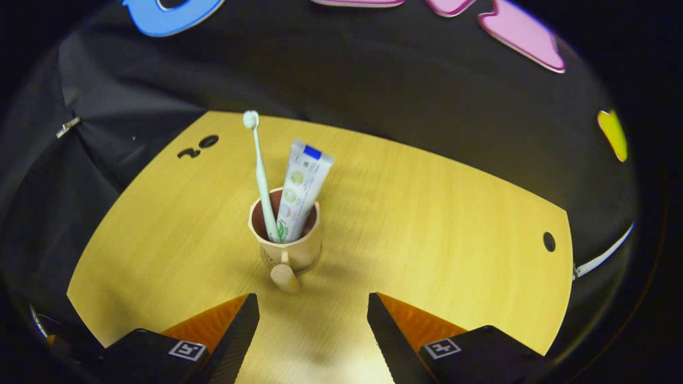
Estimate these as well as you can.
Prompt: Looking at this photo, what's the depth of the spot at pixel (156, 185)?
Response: 36.1 centimeters

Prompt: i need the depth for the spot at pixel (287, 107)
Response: 46.0 centimeters

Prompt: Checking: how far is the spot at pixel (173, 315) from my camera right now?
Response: 19.9 centimeters

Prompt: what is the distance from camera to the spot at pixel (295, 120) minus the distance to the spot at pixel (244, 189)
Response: 14.8 centimeters

